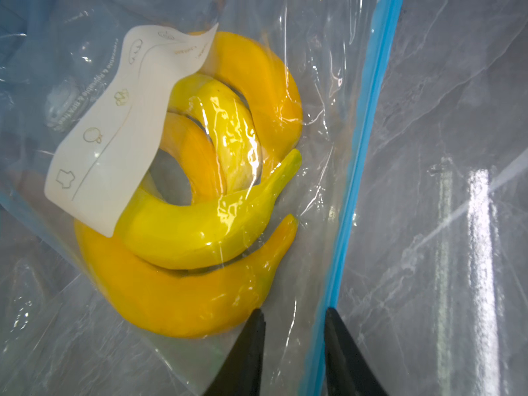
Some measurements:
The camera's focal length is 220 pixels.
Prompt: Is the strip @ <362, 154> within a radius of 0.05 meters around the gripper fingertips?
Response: Nope

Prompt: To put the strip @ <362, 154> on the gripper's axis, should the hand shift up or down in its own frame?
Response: Up

